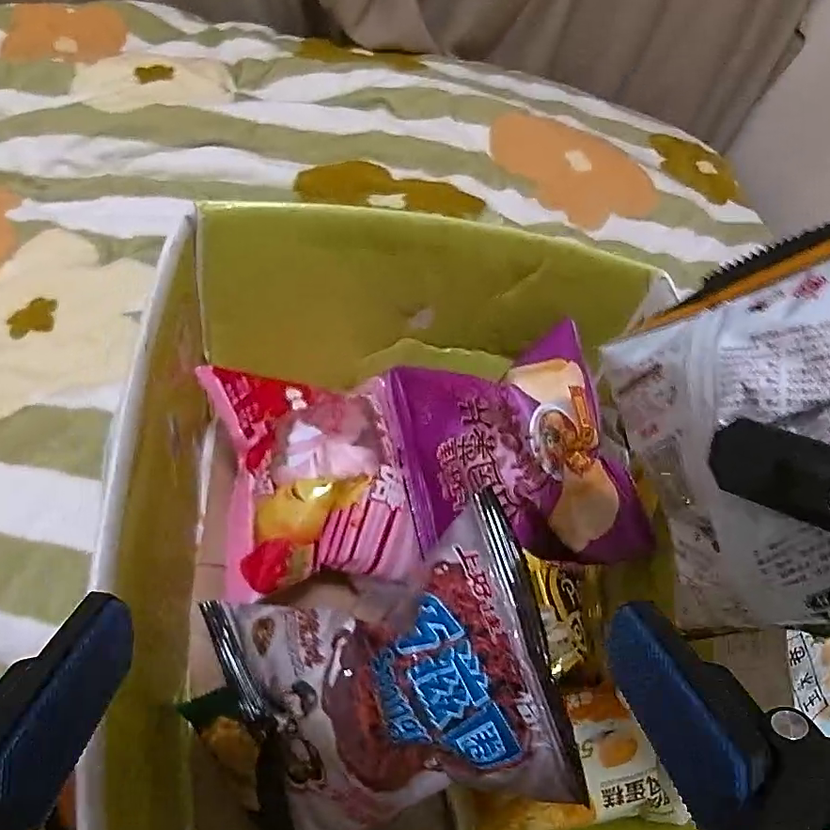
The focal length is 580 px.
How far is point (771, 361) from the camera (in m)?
0.123
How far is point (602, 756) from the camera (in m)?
0.195
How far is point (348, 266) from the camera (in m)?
0.273
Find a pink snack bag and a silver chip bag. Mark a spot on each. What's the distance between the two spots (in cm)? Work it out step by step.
Pink snack bag: at (318, 493), depth ≈ 23.7 cm
Silver chip bag: at (777, 339), depth ≈ 12.3 cm
Gap in the image plane ≈ 13.7 cm
Depth gap = 23.7 - 12.3 = 11.4 cm
Distance = sqrt(gap in the image plane^2 + depth gap^2) = sqrt(13.7^2 + 11.4^2) = 17.8 cm
